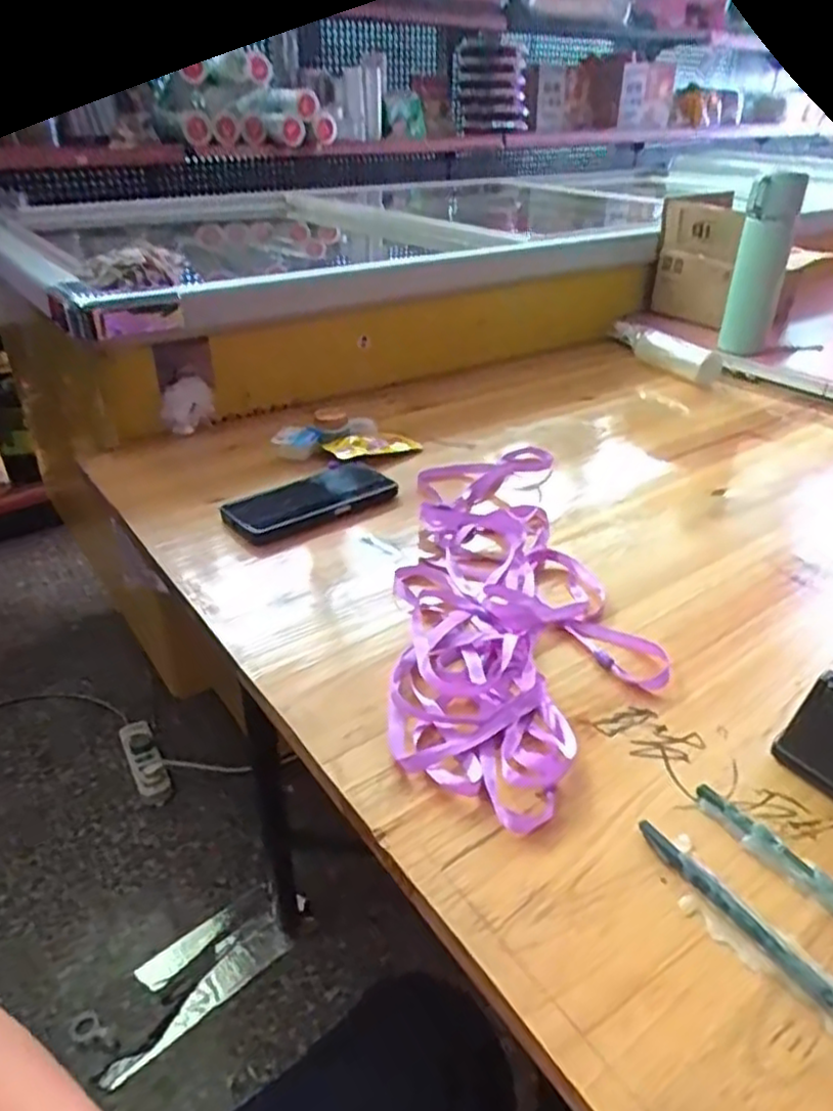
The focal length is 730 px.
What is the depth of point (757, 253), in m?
0.974
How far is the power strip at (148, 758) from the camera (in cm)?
134.4
